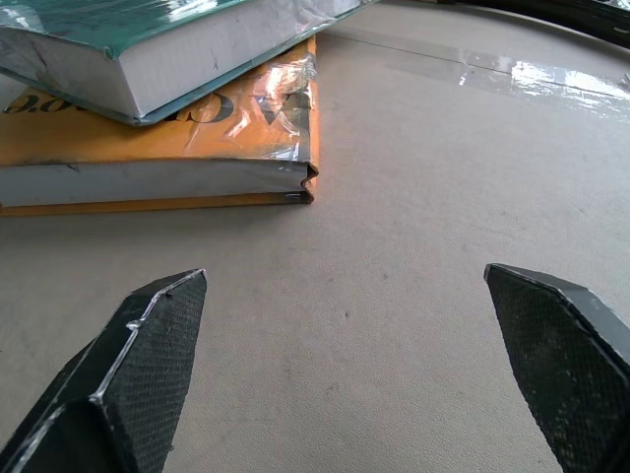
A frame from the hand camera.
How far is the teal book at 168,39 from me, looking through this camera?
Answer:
Roughly 170 millimeters
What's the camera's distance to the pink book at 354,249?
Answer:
I can't answer that: there isn't a pink book in the photo.
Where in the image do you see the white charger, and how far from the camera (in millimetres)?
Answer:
This photo doesn't show any white charger.
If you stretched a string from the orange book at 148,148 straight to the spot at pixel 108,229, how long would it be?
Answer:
Roughly 41 millimeters
